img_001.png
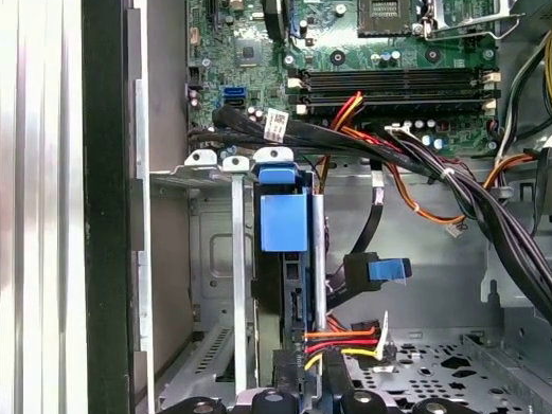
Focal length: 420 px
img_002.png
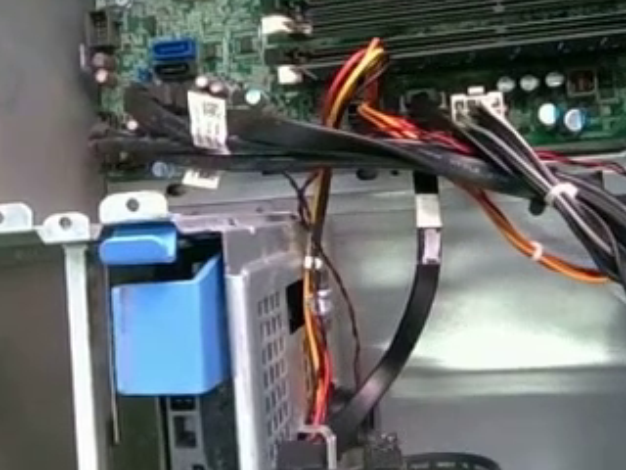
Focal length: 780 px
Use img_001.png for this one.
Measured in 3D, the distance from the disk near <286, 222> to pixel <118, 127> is 3.3in.
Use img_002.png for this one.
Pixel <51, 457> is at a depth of 11.2in.
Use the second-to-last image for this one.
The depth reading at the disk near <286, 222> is 7.6in.
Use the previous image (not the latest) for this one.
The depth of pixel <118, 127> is 7.1in.
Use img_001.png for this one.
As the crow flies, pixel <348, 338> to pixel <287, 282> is 1.6in.
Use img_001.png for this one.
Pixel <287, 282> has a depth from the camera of 7.8in.
